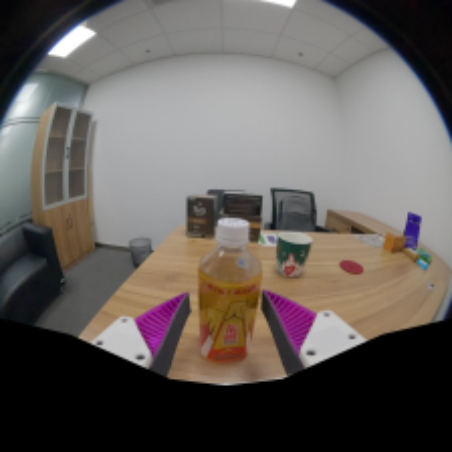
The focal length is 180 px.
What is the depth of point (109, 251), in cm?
196.2
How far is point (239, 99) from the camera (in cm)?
149.6
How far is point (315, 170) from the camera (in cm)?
170.1
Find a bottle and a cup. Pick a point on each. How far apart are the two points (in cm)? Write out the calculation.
Bottle: pixel (231, 295), depth ≈ 14.7 cm
Cup: pixel (293, 255), depth ≈ 37.5 cm
Gap across the image ≈ 14.7 cm
Depth gap = 37.5 − 14.7 = 22.8 cm
Total distance = √(gap across the image² + depth gap²) = √(14.7² + 22.8²) = 27.1 cm
